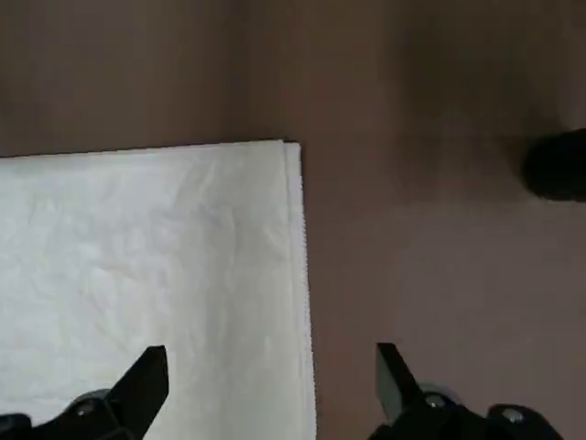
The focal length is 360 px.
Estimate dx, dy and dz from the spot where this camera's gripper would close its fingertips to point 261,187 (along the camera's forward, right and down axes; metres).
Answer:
(0.368, -0.040, -0.105)

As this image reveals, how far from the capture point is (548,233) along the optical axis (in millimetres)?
529

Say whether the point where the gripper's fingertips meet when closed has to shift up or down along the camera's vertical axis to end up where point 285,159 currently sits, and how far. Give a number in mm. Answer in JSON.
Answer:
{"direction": "up", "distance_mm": 146}

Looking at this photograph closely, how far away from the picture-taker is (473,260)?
1.743 feet

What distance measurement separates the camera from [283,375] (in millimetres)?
539

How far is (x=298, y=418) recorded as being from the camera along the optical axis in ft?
1.769

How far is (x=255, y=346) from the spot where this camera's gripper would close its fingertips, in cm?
41.4

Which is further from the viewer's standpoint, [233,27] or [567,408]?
[567,408]

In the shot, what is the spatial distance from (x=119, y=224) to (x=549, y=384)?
699 mm

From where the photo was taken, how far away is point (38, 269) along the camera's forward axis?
523 mm

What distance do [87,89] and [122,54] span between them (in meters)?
0.072

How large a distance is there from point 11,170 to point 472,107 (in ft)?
2.219

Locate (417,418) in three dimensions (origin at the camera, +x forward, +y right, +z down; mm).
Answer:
(89, 31, 50)

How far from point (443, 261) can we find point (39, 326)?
618 mm

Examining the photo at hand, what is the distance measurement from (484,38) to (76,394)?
80.8 cm

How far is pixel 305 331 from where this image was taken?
1.770 feet

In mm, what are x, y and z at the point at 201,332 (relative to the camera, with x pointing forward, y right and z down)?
(539, -141, 169)

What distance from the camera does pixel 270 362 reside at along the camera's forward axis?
540mm

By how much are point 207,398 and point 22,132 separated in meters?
0.483

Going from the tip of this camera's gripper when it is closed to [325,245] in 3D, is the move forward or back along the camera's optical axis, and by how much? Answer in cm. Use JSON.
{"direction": "forward", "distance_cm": 37.4}

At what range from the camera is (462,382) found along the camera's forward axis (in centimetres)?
54.3

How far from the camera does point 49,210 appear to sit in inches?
20.30

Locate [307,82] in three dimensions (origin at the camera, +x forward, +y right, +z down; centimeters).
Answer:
(51.0, 1.9, -20.1)
